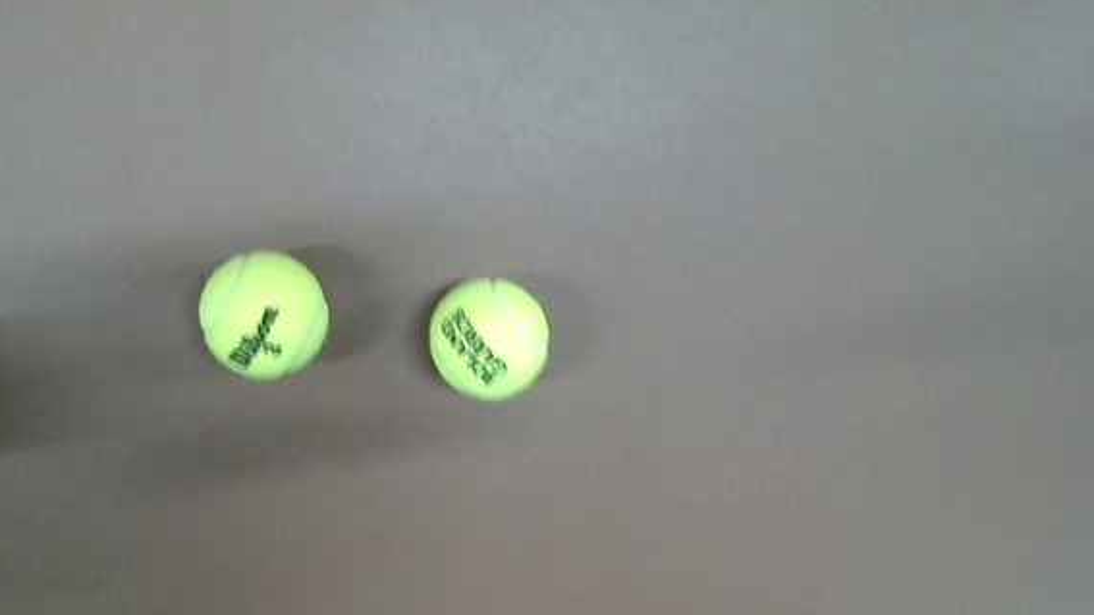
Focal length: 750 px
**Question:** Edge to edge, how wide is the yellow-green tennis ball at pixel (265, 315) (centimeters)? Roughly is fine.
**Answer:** 7 cm

